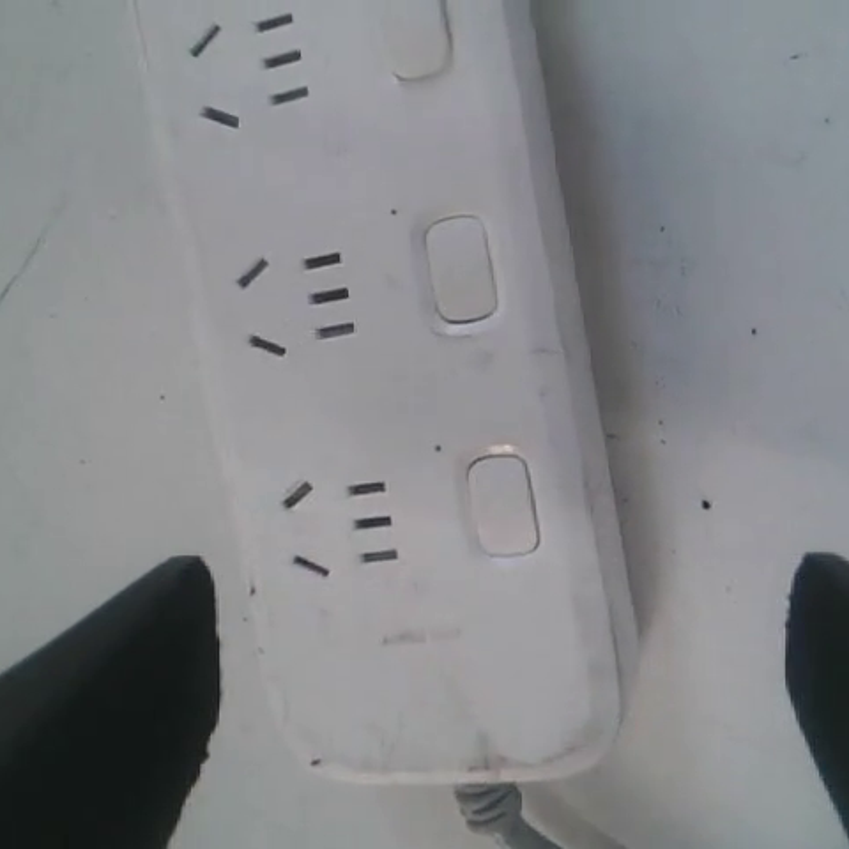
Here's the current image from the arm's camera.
Forward gap along the tool axis between gripper tips and the power strip at (358, 149)? Answer in a sentence. To be level with the power strip at (358, 149), the gripper must still advance 0.056 metres.
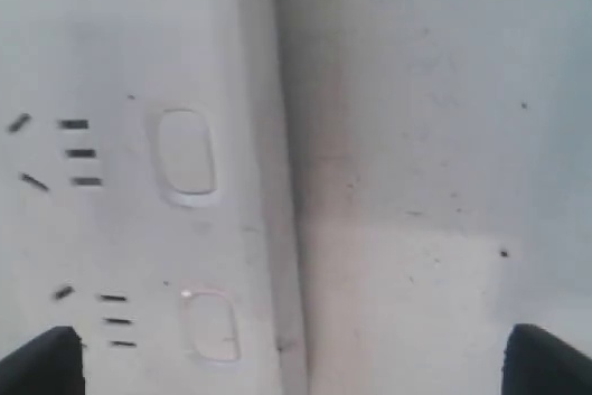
Forward gap along the tool axis between gripper tips and the power strip at (115, 100)? Answer in a sentence. To be level with the power strip at (115, 100), the gripper must still advance 0.018 metres.
